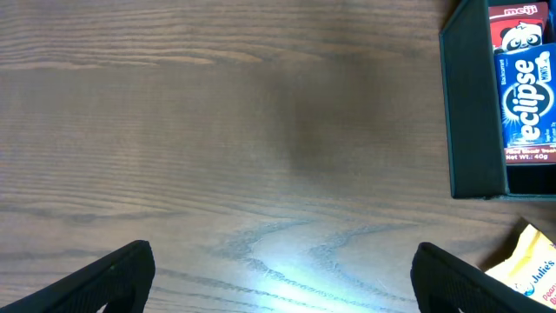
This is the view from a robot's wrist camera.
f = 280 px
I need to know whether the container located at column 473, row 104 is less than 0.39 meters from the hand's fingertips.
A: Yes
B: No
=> A
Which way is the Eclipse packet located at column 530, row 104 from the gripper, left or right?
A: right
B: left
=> A
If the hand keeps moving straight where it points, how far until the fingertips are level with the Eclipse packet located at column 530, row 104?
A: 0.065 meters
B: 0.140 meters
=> B
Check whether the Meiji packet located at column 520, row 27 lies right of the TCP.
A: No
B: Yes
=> B
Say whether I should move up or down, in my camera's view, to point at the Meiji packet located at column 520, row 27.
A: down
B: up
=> B
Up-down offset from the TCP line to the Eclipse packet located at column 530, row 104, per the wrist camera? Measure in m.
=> up 0.014 meters
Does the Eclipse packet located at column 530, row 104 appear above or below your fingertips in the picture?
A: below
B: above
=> B
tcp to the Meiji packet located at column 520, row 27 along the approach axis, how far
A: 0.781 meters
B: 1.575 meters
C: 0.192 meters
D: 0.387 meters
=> C
